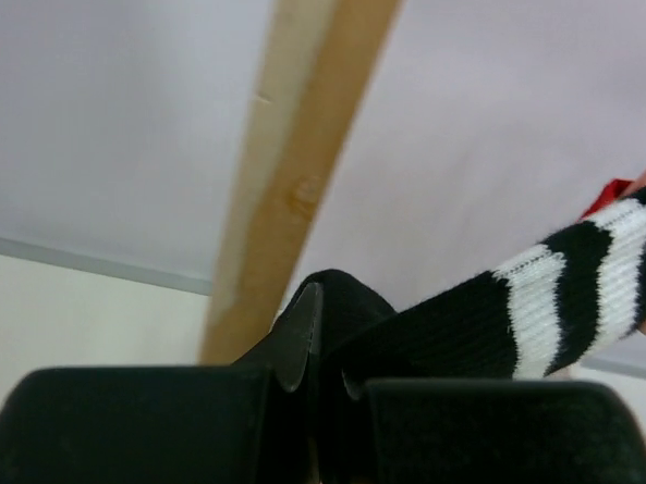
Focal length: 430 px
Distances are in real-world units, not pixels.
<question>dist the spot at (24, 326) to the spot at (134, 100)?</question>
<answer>My estimate is 249 mm.</answer>
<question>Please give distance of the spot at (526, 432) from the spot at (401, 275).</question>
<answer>Roughly 504 mm in a straight line.</answer>
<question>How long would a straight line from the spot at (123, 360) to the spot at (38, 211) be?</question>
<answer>Roughly 190 mm.</answer>
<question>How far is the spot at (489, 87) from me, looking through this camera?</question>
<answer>The depth is 372 mm.</answer>
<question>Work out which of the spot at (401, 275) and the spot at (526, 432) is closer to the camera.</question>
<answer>The spot at (526, 432).</answer>
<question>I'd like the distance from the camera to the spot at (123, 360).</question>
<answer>It's 422 mm away.</answer>
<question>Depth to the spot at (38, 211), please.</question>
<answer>About 456 mm from the camera.</answer>
